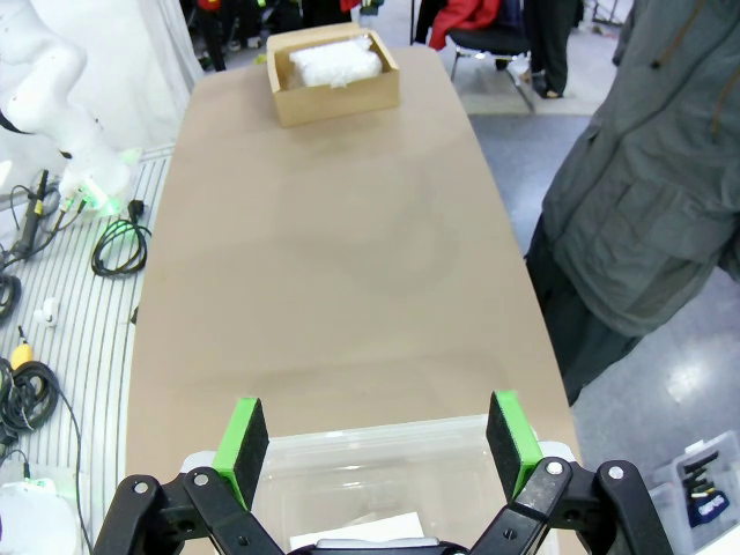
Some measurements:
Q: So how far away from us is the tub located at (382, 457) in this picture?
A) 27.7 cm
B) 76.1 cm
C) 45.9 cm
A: C
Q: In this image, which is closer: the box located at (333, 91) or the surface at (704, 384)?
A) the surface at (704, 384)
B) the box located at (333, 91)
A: B
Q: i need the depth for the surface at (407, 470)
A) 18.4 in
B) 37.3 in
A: A
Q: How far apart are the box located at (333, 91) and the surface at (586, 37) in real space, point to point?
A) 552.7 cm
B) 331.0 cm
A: B
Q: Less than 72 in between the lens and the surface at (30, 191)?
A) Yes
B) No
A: A
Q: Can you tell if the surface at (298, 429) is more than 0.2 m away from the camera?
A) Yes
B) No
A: A
